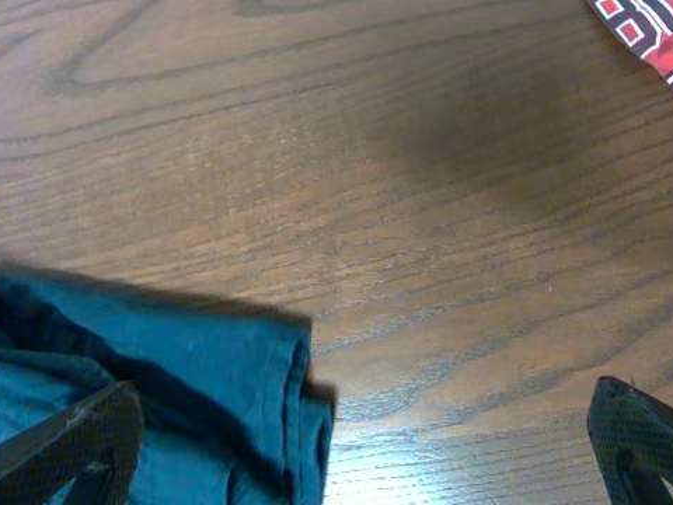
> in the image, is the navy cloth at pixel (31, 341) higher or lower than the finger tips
higher
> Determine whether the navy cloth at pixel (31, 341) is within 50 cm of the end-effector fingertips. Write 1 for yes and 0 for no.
1
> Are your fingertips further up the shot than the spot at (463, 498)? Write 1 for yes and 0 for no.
1
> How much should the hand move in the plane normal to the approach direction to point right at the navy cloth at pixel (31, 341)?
left by 19.5 cm, down by 8.8 cm
